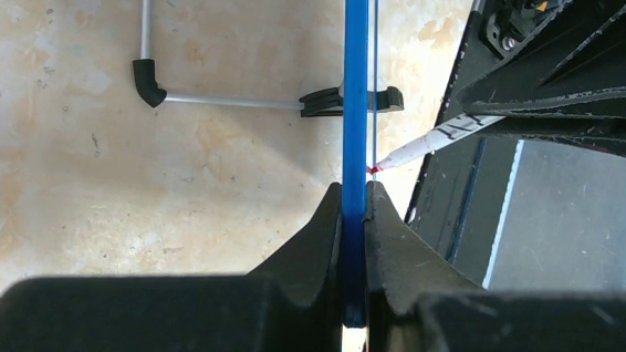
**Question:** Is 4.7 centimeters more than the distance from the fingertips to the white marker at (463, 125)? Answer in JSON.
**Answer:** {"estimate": false}

